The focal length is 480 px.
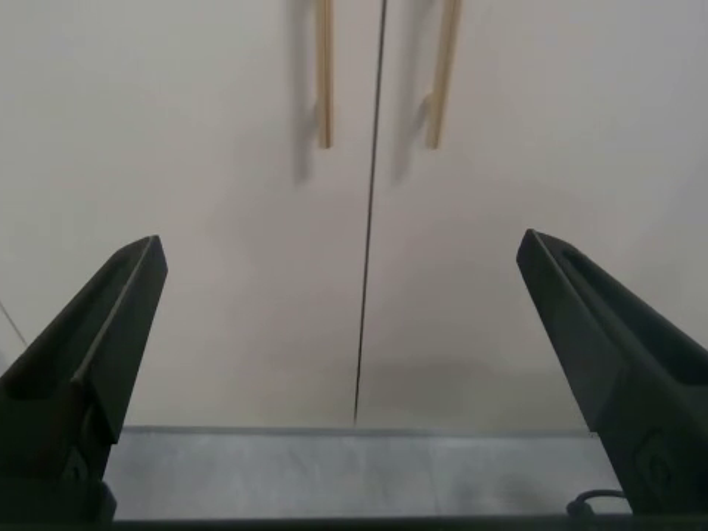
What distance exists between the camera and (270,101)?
0.363m

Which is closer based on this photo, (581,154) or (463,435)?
(581,154)

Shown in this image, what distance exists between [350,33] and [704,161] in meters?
0.321

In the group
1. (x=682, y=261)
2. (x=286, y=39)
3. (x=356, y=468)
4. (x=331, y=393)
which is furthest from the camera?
(x=356, y=468)

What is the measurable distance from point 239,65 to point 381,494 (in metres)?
0.675

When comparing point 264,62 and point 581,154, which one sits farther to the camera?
point 581,154

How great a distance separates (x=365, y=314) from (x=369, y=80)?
0.267 metres

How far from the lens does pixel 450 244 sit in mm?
478

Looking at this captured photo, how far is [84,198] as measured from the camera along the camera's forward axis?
404mm

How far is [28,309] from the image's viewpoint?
48.9cm

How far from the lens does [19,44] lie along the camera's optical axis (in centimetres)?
31.6

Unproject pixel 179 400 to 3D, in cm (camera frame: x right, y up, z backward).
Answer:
(-23.9, -18.3, -63.2)

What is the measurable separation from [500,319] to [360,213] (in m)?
0.228

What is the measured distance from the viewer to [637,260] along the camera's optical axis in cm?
51.0

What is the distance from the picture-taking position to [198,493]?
2.449ft

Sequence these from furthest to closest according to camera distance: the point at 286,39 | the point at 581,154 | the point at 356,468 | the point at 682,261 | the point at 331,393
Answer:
the point at 356,468, the point at 331,393, the point at 682,261, the point at 581,154, the point at 286,39

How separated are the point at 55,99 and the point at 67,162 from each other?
5.5cm

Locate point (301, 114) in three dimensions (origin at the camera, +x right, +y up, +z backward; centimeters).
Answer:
(-4.2, 11.8, -37.3)

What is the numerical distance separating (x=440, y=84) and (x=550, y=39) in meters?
0.082

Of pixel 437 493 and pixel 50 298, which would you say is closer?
pixel 50 298

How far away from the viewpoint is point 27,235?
424 mm

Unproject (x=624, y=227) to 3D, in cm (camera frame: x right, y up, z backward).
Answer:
(25.4, 3.6, -47.9)

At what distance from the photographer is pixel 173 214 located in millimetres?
426
